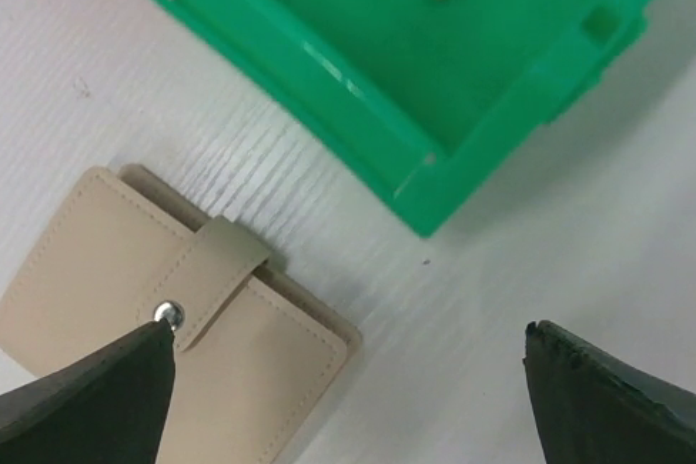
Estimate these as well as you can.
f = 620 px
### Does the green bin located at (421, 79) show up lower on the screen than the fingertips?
No.

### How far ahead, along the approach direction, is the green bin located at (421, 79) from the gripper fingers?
Roughly 9.6 cm ahead of the tips.

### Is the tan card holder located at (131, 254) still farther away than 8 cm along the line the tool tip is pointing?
No.

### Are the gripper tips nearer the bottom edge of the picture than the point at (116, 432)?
No.

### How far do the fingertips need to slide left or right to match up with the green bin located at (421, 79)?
Best guess: 2.4 cm to the right.

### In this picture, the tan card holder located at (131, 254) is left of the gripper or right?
Hmm, left.

